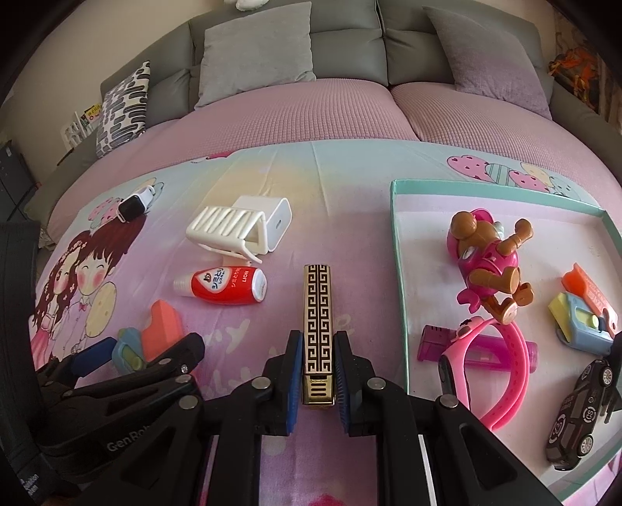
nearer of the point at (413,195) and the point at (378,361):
The point at (378,361).
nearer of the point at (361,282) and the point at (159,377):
The point at (159,377).
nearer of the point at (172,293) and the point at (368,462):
The point at (368,462).
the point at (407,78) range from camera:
55.0 centimetres.
